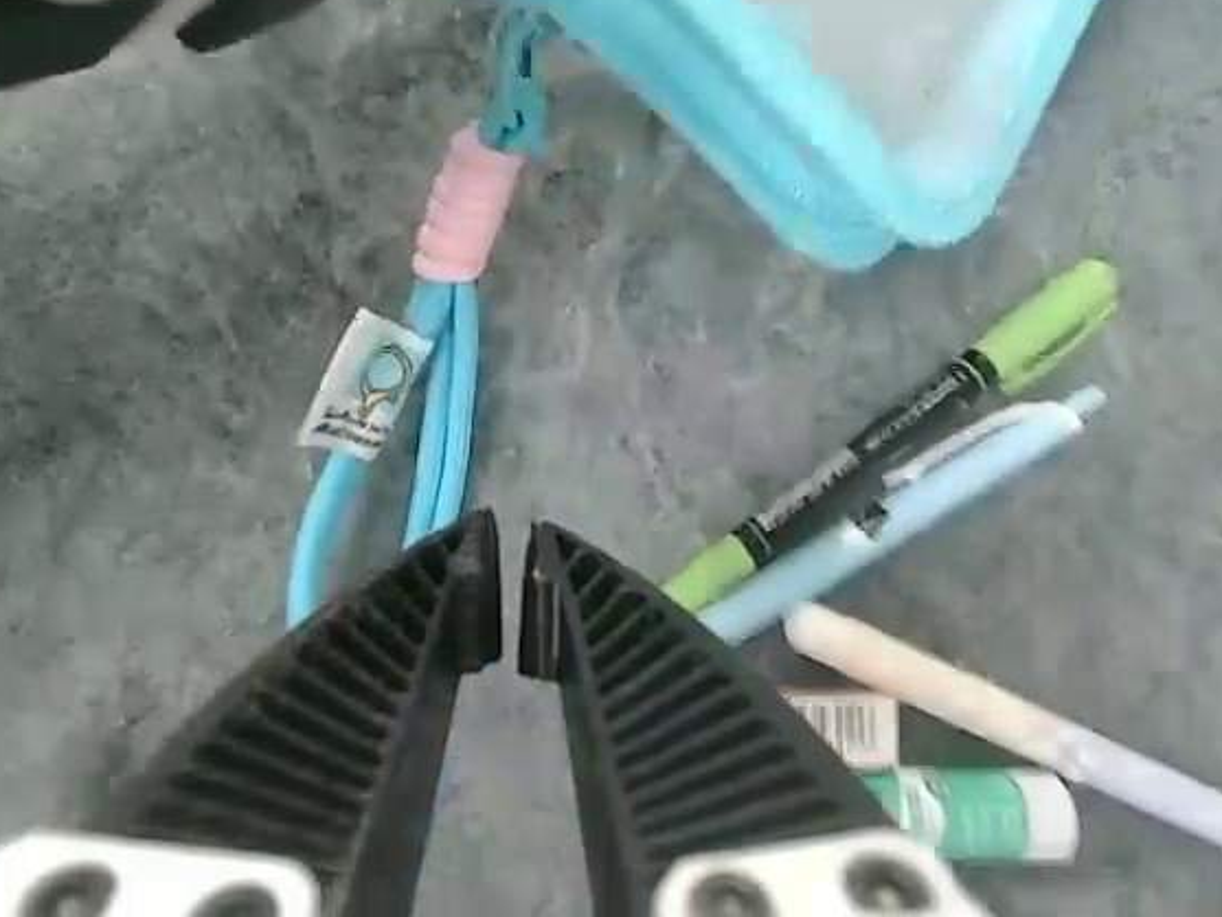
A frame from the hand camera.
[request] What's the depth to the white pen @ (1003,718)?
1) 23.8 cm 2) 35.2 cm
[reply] 1
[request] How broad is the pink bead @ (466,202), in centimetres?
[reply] 1.7 cm
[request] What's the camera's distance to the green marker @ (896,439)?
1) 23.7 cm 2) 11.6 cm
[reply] 1
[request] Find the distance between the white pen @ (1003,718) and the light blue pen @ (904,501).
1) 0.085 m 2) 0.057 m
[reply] 2
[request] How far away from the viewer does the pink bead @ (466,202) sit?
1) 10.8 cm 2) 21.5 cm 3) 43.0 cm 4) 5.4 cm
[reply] 2
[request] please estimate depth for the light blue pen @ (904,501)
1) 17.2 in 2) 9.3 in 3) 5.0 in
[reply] 2
